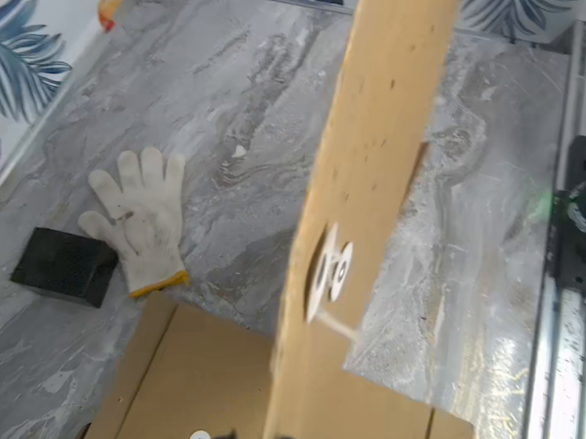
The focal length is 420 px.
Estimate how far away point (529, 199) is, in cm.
51.4
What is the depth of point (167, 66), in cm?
66.9
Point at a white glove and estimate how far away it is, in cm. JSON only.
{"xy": [146, 223], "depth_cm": 54.9}
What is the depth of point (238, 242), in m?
0.530
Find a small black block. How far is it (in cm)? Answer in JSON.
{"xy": [64, 266], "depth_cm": 50.0}
